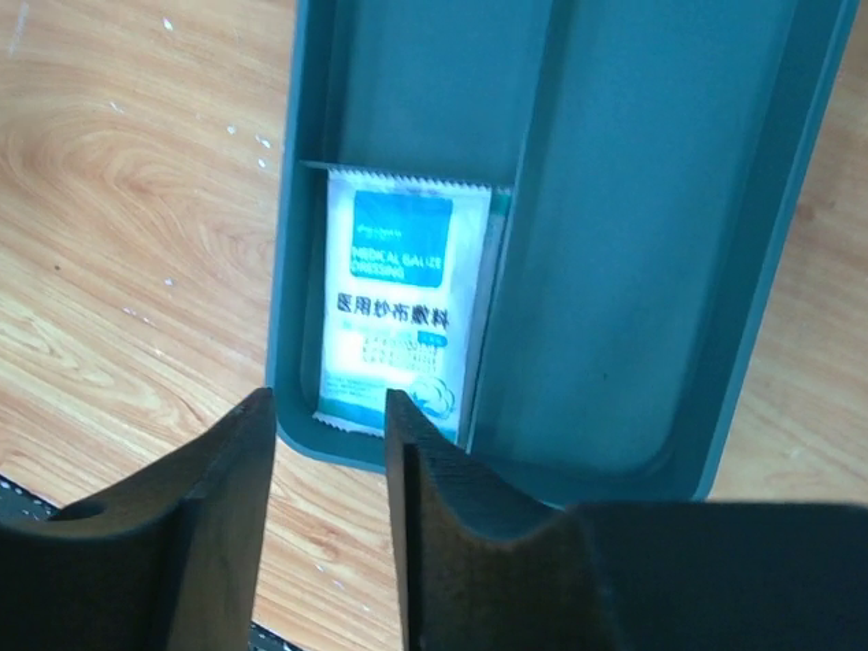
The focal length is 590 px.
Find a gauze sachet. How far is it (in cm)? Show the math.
Pixel: (407, 222)
Opposite edges: (326, 299), (476, 311)
Size in the image = √((476 - 326)² + (311 - 299)²) = 150 px
Real size ≈ 5.7 cm
Distance from the camera = focal length × real size / size in the image = 590 × 5.7 / 150 = 22.4 cm
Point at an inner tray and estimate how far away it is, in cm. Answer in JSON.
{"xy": [633, 110], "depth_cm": 19.6}
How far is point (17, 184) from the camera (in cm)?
26.4
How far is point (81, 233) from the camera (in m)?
0.261
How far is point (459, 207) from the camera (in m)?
0.206
